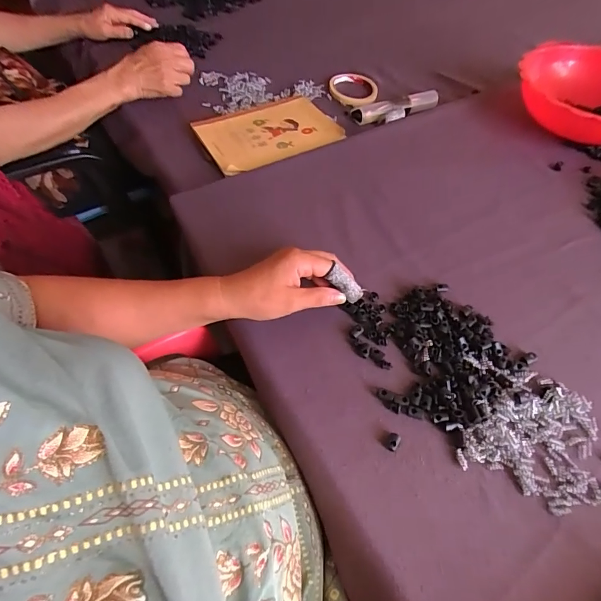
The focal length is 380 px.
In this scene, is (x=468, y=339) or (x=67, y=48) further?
(x=67, y=48)

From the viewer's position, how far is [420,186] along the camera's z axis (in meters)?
0.549

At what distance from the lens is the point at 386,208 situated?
540 millimetres

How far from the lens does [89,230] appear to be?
82.6 centimetres

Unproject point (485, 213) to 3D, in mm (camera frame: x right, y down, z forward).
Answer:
(261, -123, 542)

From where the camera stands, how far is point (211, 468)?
279 mm

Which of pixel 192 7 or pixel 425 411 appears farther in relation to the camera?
pixel 192 7

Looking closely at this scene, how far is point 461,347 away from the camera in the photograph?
0.401 metres

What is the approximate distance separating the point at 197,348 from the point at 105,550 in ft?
1.010

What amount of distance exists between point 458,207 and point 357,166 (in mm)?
157

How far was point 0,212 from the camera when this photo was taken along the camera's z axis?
0.624 m

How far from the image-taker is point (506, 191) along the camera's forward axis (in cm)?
56.6

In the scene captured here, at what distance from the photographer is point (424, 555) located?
306mm

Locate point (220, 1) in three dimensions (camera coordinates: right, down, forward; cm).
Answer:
(-20.9, -78.5, 102.7)

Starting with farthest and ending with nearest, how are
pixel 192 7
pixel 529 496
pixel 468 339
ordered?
pixel 192 7 > pixel 468 339 > pixel 529 496

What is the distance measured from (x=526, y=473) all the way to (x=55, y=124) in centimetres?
75.5

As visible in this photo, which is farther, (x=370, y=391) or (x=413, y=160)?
(x=413, y=160)

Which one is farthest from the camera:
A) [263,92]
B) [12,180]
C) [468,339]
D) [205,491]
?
[263,92]

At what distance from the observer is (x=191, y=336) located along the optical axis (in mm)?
472

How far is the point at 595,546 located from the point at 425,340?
0.217 m

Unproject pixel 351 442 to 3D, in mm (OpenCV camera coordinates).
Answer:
(47, 130, 350)

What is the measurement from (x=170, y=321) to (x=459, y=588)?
342 millimetres

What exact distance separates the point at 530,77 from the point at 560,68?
63 mm
